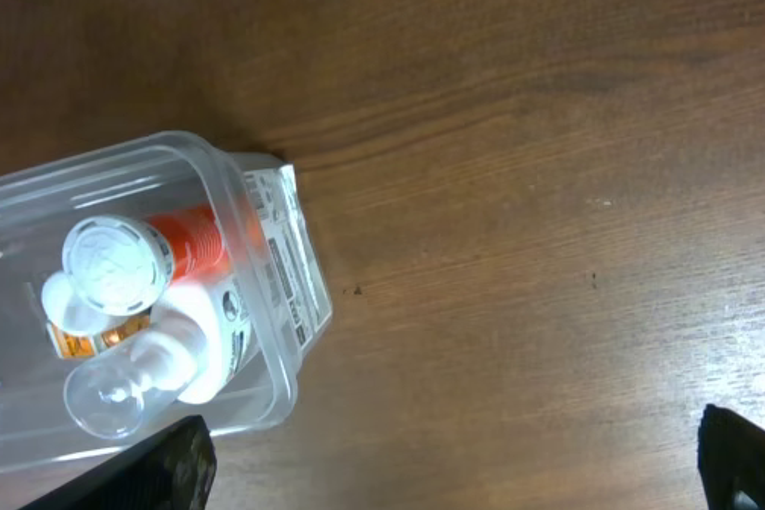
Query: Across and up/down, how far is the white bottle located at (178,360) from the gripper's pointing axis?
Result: Go 10.5cm left and 4.7cm down.
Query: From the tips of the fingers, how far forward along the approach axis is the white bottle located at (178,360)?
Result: I'd say 9.1cm.
